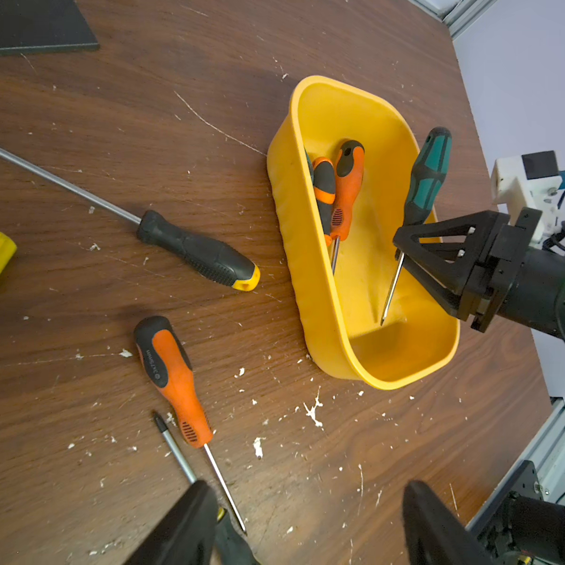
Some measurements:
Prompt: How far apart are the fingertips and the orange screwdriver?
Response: Roughly 13.1 cm.

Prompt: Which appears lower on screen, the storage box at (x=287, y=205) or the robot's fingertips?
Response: The robot's fingertips.

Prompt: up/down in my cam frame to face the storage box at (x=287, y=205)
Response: Up.

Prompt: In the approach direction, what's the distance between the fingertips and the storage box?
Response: Roughly 20.6 cm.

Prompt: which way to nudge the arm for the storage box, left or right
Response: Left.

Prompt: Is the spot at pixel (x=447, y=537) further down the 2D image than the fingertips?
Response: Yes.

